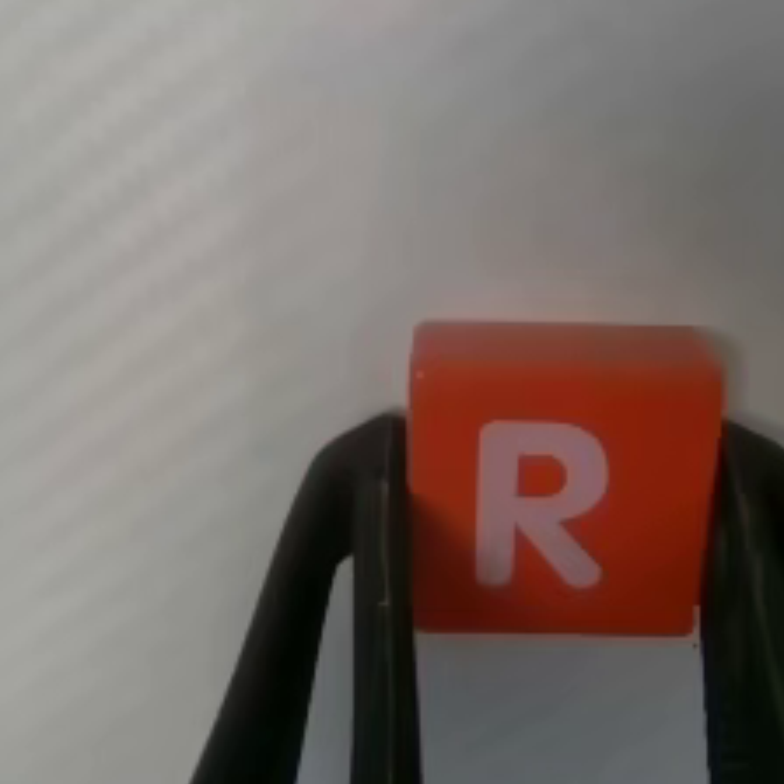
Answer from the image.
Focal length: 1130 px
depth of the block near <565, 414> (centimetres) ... 11
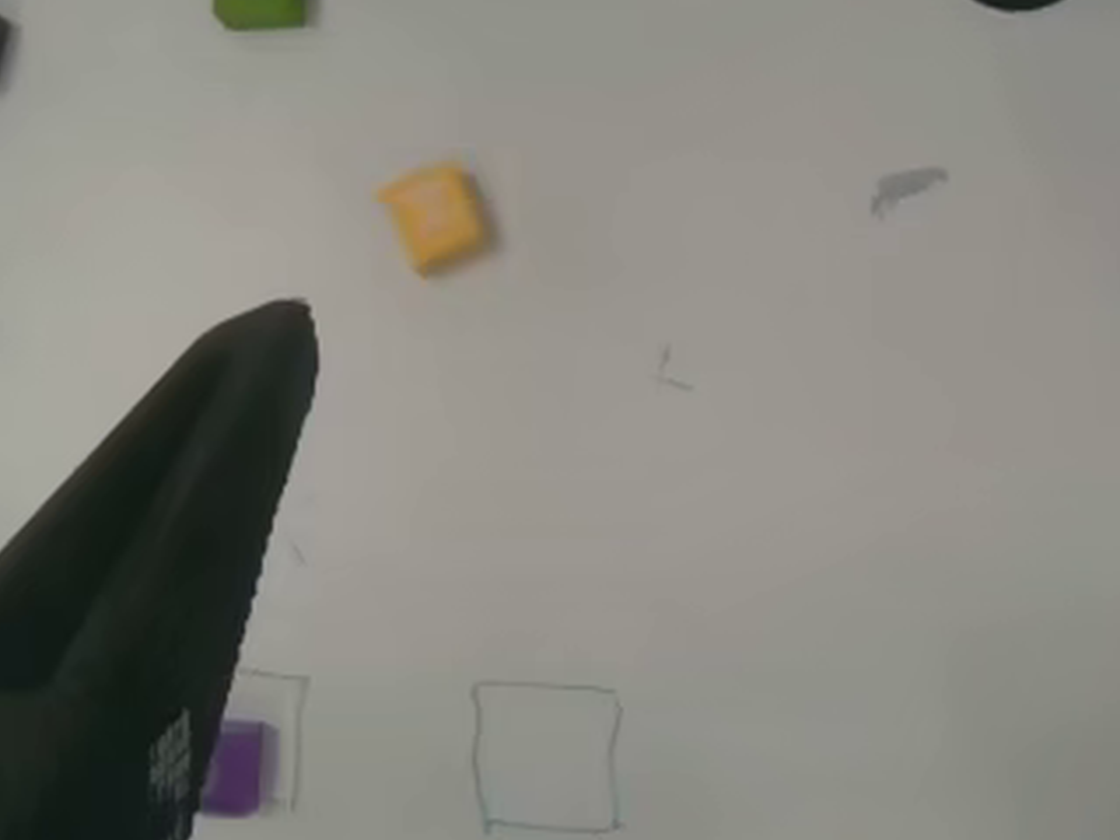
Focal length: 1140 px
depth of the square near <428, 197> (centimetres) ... 40
